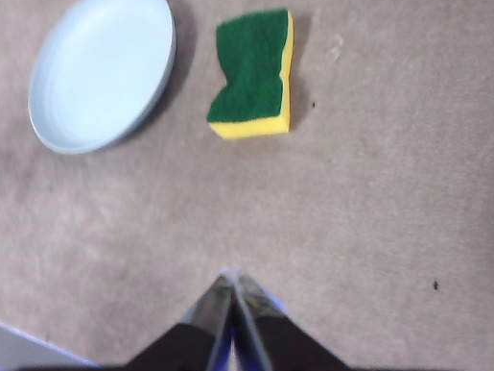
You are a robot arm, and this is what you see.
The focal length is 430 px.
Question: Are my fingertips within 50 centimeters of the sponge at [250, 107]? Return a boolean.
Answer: true

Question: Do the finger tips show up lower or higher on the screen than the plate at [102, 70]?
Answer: lower

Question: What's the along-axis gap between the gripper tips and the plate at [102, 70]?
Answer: 380 millimeters

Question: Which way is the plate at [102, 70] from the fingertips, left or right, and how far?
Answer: left: 144 millimeters

